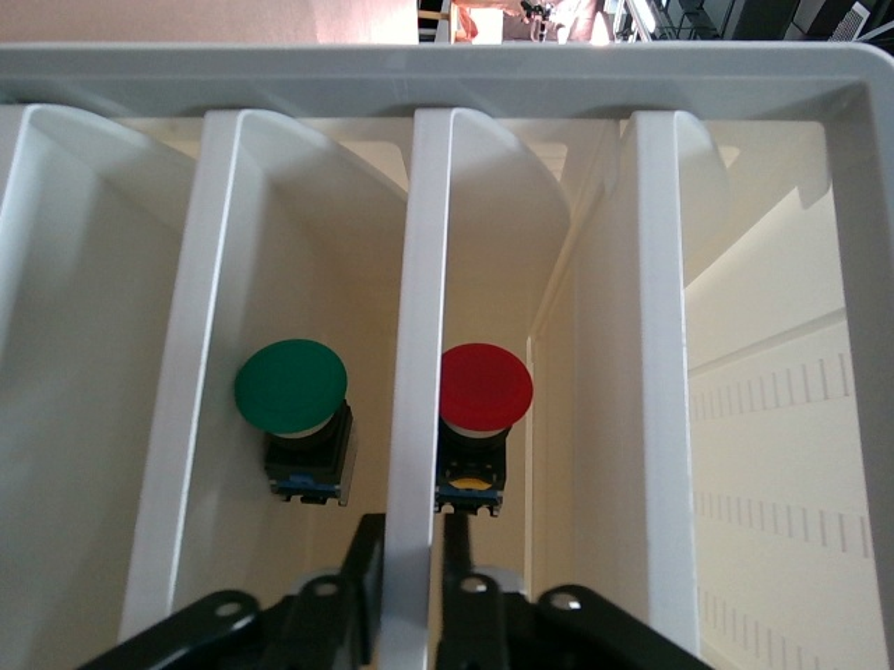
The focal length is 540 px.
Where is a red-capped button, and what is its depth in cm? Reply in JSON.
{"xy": [485, 383], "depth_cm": 19.0}
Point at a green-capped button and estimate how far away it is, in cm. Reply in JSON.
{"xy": [294, 383], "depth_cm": 18.6}
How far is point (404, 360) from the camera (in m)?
0.146
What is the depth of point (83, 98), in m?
0.174
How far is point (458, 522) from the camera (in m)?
0.152
